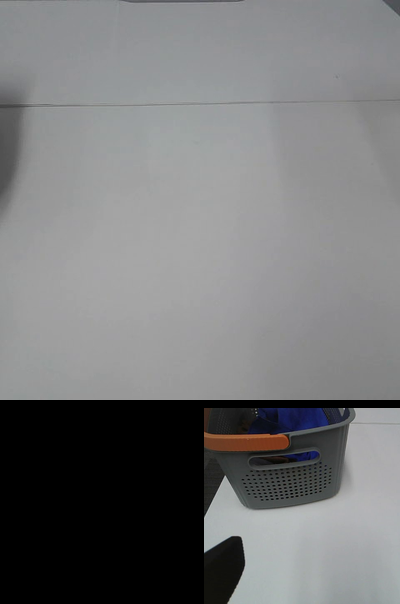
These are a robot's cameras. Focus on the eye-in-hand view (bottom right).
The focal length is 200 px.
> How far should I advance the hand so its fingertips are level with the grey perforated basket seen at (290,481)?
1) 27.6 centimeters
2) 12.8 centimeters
1
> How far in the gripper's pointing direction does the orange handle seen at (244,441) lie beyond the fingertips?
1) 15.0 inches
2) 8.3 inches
2
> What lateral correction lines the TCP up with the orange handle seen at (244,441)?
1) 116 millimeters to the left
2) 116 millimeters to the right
1
